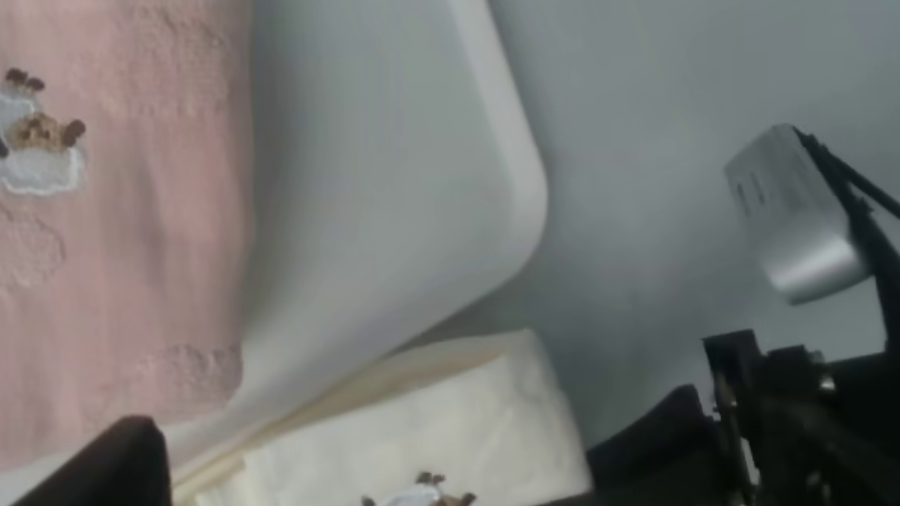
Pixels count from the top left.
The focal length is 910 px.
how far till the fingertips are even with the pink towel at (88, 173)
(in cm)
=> Approx. 10 centimeters
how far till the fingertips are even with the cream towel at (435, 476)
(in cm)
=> Approx. 14 centimeters
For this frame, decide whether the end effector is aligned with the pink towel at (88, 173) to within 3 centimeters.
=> No
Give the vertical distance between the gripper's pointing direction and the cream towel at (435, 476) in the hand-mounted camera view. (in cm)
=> 12 centimeters down
